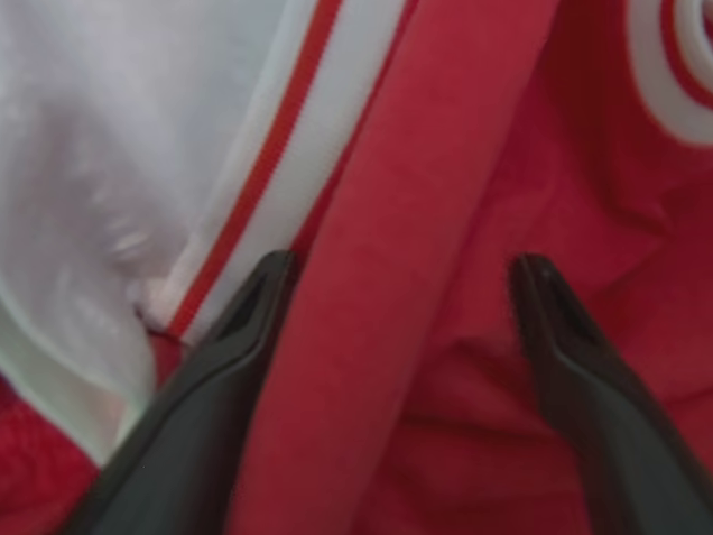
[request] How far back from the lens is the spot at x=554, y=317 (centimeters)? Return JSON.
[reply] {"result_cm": 8.9}
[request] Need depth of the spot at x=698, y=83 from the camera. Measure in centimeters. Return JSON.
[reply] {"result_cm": 8.8}
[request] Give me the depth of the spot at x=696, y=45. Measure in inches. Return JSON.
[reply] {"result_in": 3.4}
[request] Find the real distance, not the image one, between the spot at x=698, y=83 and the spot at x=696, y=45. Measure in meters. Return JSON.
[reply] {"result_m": 0.006}
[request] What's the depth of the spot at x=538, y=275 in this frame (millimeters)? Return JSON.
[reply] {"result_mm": 96}
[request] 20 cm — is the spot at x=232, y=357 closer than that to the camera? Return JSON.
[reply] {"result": true}
